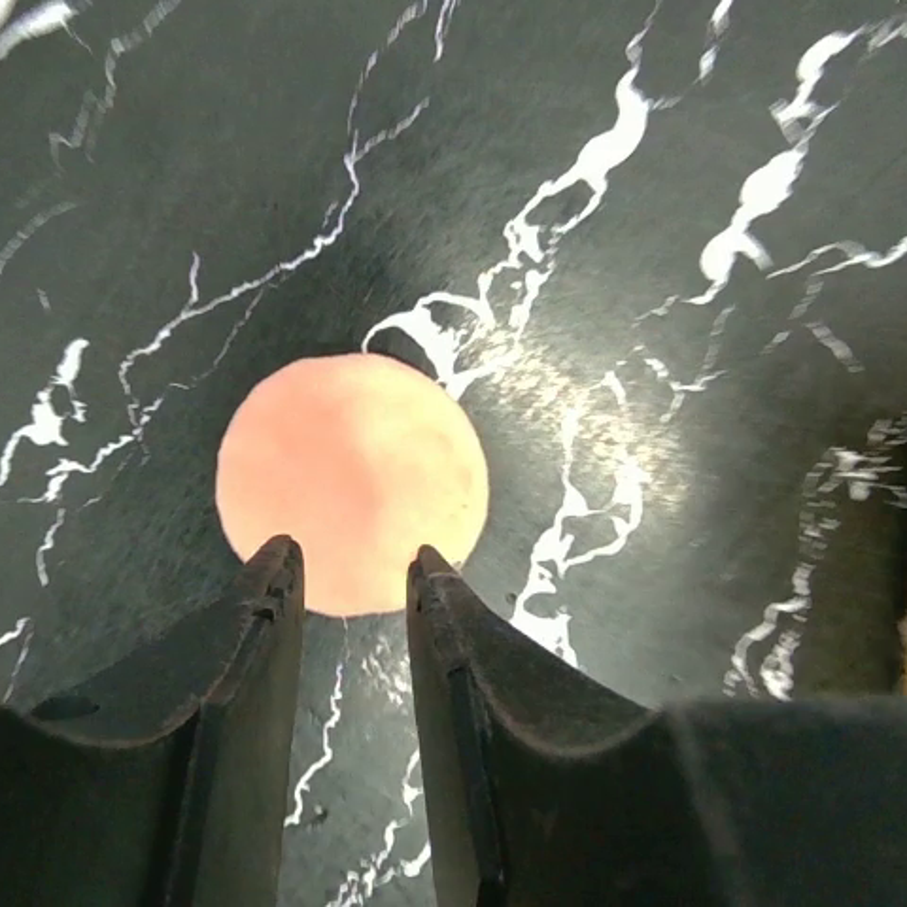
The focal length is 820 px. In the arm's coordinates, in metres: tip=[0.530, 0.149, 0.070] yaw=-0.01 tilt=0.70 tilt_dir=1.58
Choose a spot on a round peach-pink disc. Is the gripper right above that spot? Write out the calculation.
Round peach-pink disc: at (352, 482)
Spot straight below the gripper: (355, 515)
Offset right in the image ≈ 0.000 m
Offset up in the image ≈ 0.007 m
Image right, in the arm's axes = (cos(yaw), sin(yaw)) = (cos(-0.01), sin(-0.01)) = (1.000, -0.010)
Image up, in the arm's axes = (-sin(yaw), cos(yaw)) = (0.010, 1.000)
Move = offset right × image right + offset up × image up = 0.000 × (1.000, -0.010) + 0.007 × (0.010, 1.000) = (0.000, 0.007) m
Goal = tip + move = (0.530, 0.149) + (0.000, 0.007) = (0.530, 0.156) m
Length of the move = √(0.000² + 0.007²) = 0.007 m
Lined up (within 0.02 m)? 0.007 < 0.02, so yes
